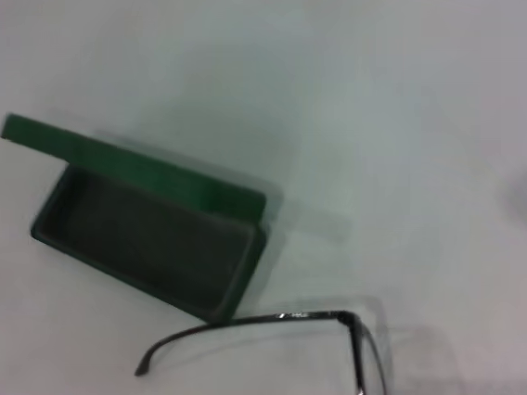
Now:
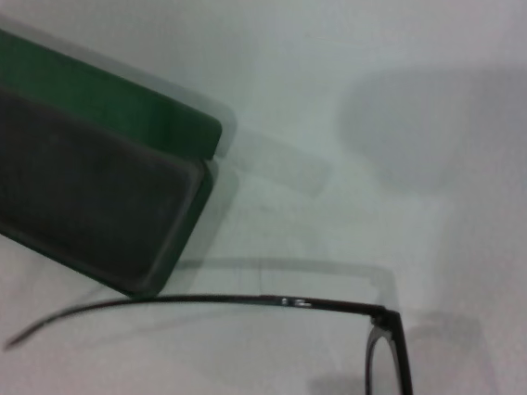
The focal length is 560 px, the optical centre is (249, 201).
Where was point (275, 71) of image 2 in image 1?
[310, 155]
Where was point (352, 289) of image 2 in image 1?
[371, 314]
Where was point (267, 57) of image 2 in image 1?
[305, 145]
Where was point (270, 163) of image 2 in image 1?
[308, 222]
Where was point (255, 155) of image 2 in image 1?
[297, 216]
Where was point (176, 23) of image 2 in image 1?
[241, 127]
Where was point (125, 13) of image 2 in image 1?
[206, 123]
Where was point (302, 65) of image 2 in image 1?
[330, 148]
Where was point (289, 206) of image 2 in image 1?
[322, 253]
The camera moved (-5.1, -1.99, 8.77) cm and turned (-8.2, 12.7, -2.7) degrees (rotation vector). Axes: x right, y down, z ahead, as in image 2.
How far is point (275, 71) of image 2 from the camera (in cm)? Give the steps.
In image 1: (310, 155)
Lens distortion: small
Without the rotation = (310, 155) rotated by (8.2, -12.7, 2.7) degrees = (189, 73)
Parallax in x = 189 − 275 = -86 px
Pixels from centre = 189 − 249 = -60 px
Depth = (focal length × move right − pixels from centre × move ahead) / parallax = (560 × (-5.1) − (-60) × 8.77) / (-86) = (-2856 − (-526.2)) / (-86) = -2329.8 / (-86) = 27.1 cm
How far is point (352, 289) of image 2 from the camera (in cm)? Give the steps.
In image 1: (371, 314)
Lens distortion: small
Without the rotation = (371, 314) rotated by (8.2, -12.7, 2.7) degrees = (240, 233)
Parallax in x = 240 − 352 = -112 px
Pixels from centre = 240 − 249 = -9 px
Depth = (focal length × move right − pixels from centre × move ahead) / parallax = (560 × (-5.1) − (-9) × 8.77) / (-112) = (-2856 − (-78.93)) / (-112) = -2777.07 / (-112) = 24.8 cm
